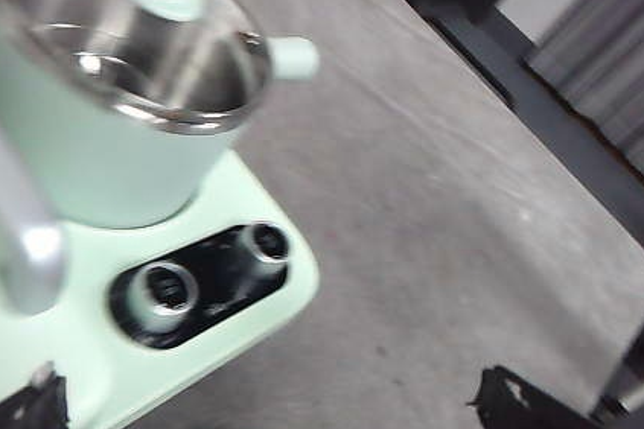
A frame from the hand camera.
hmm, the knob @ (163, 292)... left of my hand or right?
Left
What's the move from fingertips to the lid, per gripper axis?
Left by 80 millimetres, up by 53 millimetres, forward by 266 millimetres
What's the approach-axis offset to the knob @ (163, 292) from the fingertips?
222 millimetres
